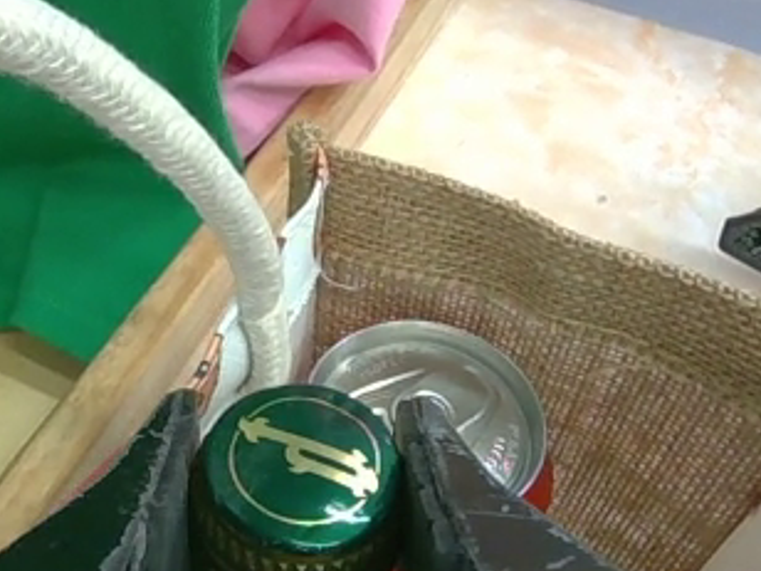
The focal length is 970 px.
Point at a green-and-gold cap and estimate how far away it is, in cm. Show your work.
Position in the image: (295, 493)
Edge pixels: (191, 504), (396, 504)
Size in the image = 396 - 191 = 205 px
Actual size ~ 2.2 cm
Depth = focal length * actual size / size in the image = 970 * 2.2 / 205 = 10.4 cm
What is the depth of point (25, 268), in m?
0.348
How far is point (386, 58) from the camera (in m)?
0.437
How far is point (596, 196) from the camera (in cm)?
44.6
